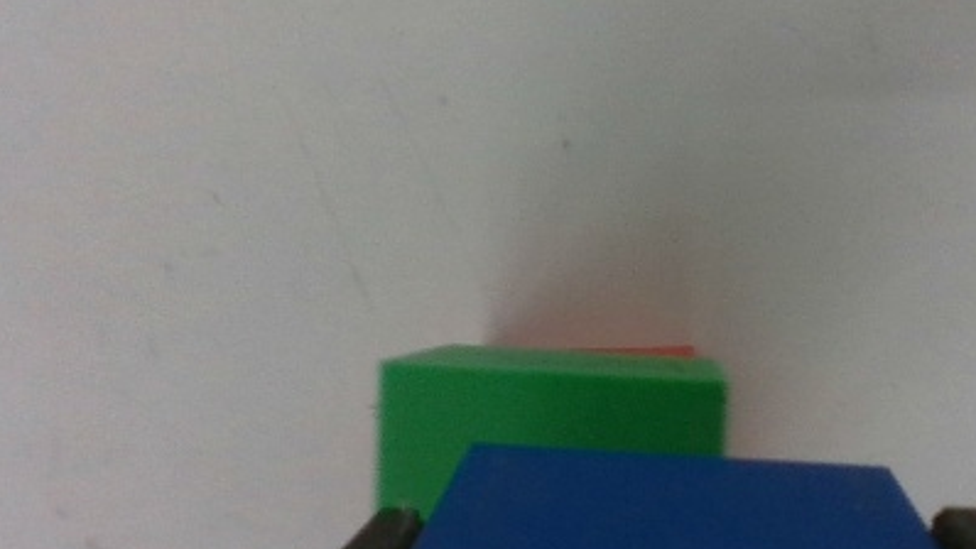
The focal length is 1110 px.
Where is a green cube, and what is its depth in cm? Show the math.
Position in the image: (472, 395)
Edge pixels: (381, 431), (722, 431)
Size in the image = 722 - 381 = 341 px
True size ≈ 5.6 cm
Distance from the camera = focal length * true size / size in the image = 1110 * 5.6 / 341 = 18.2 cm
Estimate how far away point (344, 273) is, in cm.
26.6
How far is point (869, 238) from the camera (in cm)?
26.3
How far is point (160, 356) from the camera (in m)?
0.268
